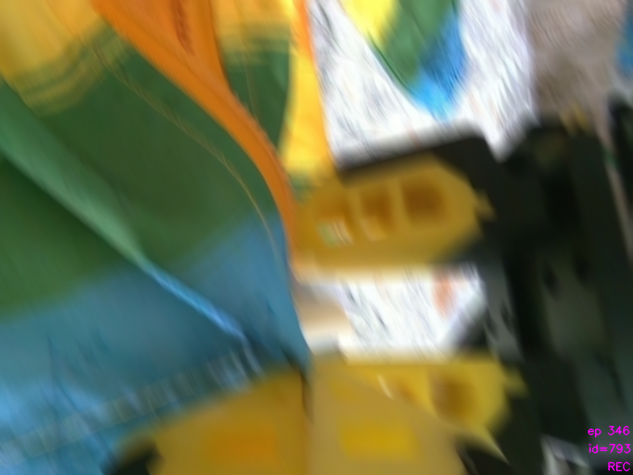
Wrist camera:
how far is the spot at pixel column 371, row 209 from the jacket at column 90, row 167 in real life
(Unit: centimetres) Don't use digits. seven centimetres
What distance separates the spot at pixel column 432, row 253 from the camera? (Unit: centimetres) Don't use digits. thirteen centimetres
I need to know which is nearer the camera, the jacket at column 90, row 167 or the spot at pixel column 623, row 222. the jacket at column 90, row 167
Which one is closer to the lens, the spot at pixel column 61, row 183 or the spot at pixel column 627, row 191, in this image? the spot at pixel column 61, row 183
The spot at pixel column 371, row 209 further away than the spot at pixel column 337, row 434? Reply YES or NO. YES
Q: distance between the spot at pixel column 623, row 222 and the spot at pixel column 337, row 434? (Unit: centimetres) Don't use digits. eight centimetres
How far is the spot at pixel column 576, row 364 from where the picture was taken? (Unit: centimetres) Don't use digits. ten centimetres
